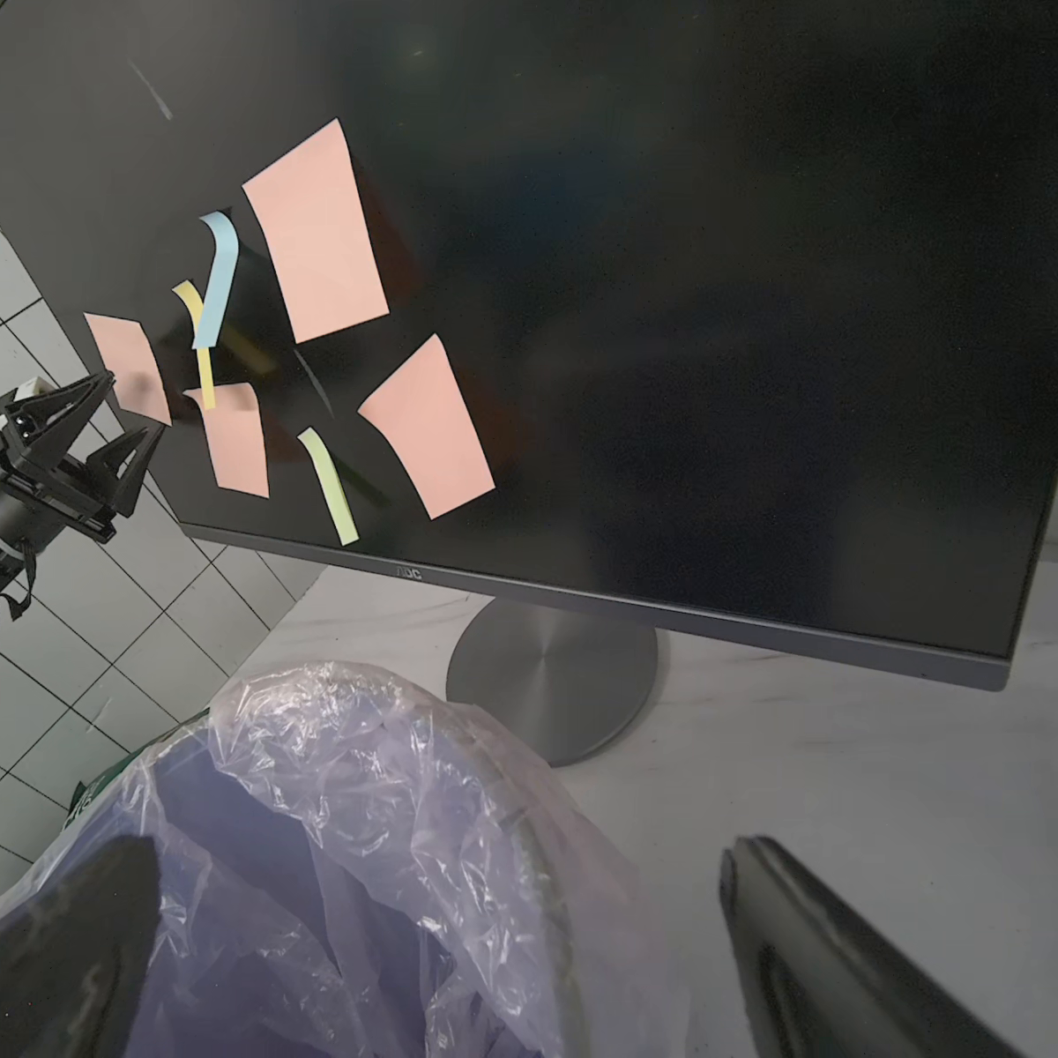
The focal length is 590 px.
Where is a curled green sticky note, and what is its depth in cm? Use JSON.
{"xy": [310, 438], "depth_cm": 39.9}
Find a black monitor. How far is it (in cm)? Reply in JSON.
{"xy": [740, 233], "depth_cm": 19.3}
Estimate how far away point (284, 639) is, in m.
0.785
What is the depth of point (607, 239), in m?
0.218
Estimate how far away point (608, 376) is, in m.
0.248
